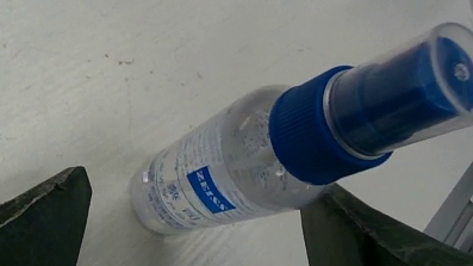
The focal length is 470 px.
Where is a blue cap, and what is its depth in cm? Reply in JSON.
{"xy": [306, 147], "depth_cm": 9.5}
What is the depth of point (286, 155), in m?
0.100
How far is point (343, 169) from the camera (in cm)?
9.3
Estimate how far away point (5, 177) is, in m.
0.160
